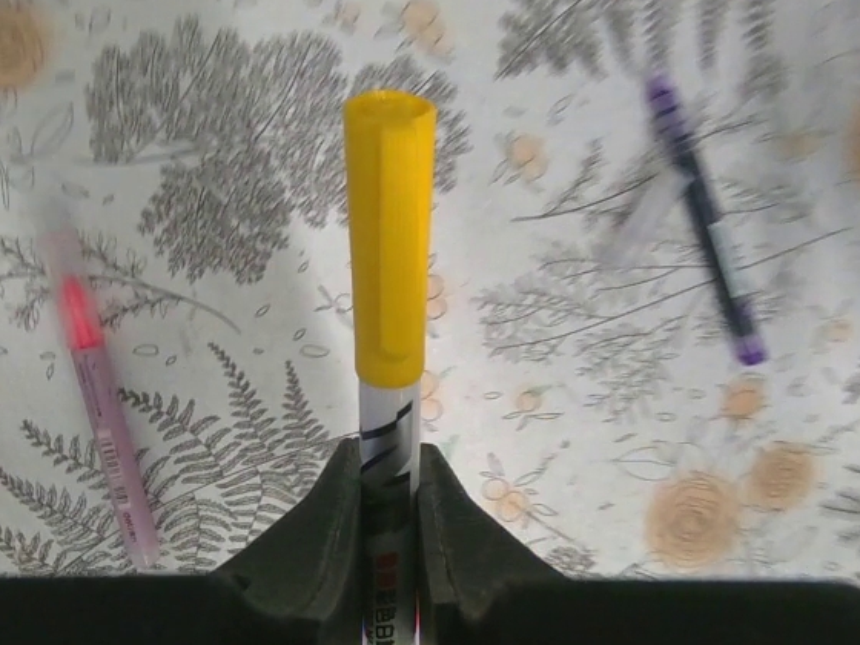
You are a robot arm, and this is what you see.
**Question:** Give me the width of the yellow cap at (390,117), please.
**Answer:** 0.010 m.

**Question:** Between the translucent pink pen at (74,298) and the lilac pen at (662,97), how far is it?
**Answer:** 0.222 m.

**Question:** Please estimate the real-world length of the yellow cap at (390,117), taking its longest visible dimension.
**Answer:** 0.041 m.

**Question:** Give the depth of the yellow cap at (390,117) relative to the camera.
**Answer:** 0.077 m.

